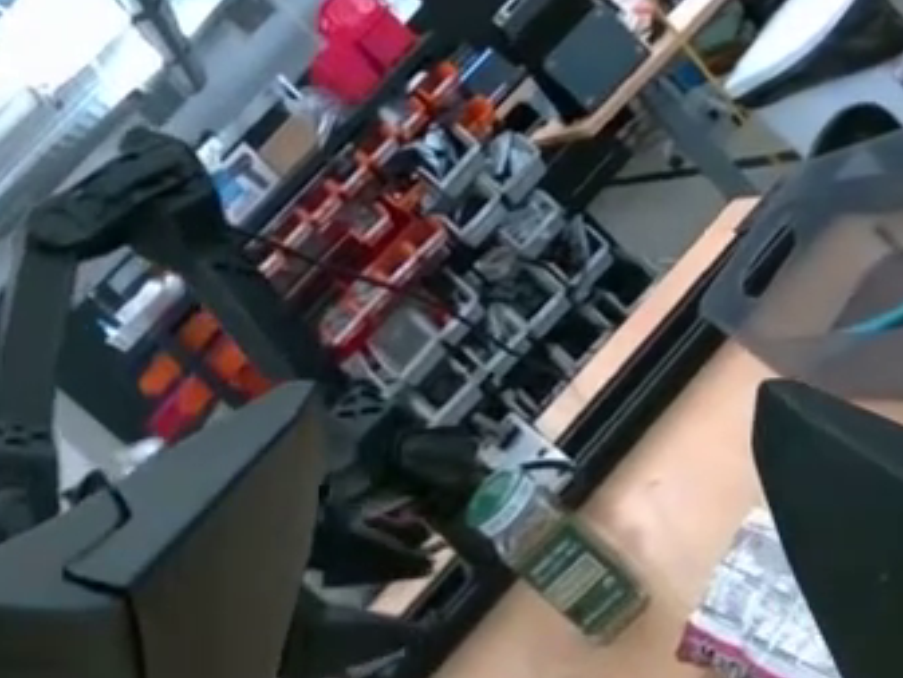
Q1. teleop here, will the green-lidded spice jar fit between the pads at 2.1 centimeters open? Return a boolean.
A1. False

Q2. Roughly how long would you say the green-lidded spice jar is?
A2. 11.4 centimeters.

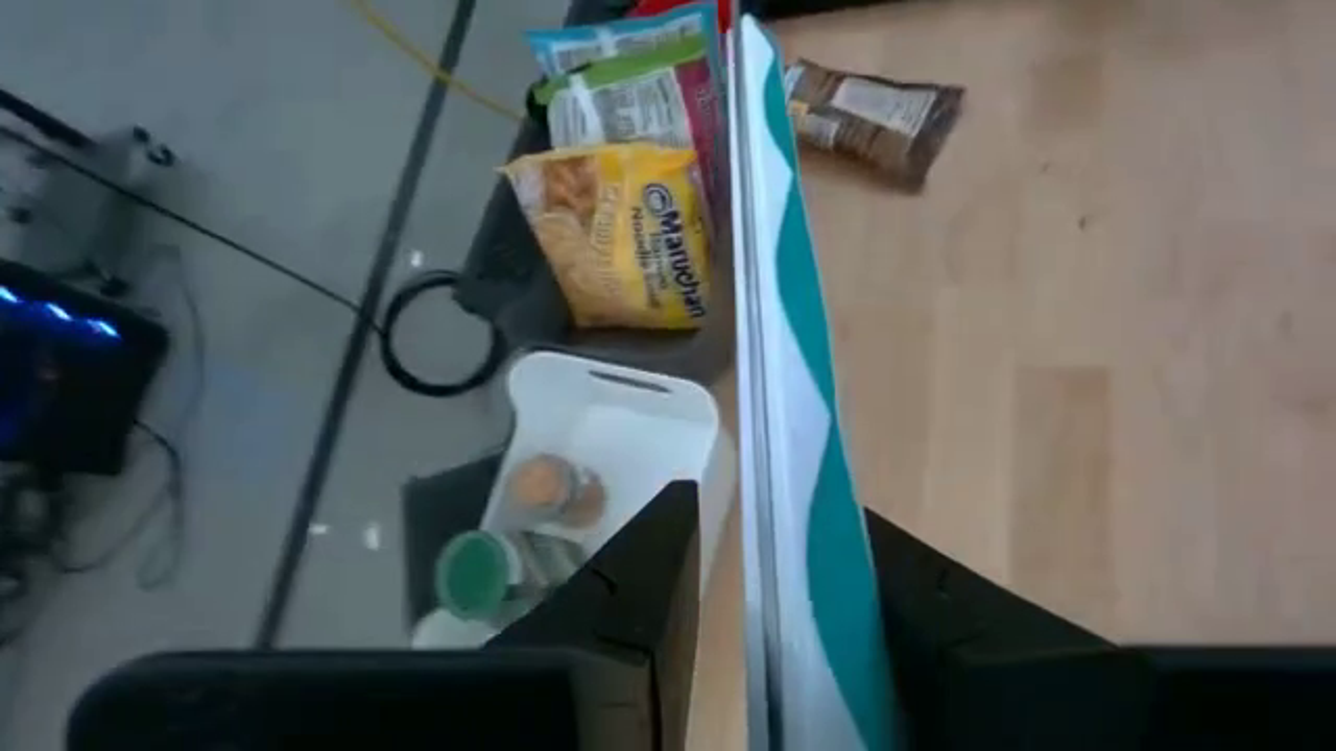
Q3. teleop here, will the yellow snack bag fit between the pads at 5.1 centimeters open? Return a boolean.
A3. False

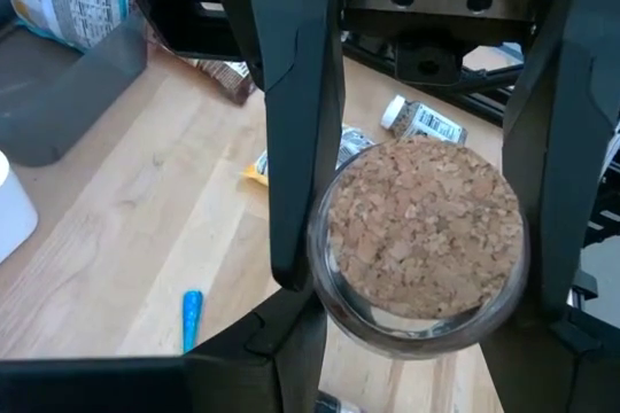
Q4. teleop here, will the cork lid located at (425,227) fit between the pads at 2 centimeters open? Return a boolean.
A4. False

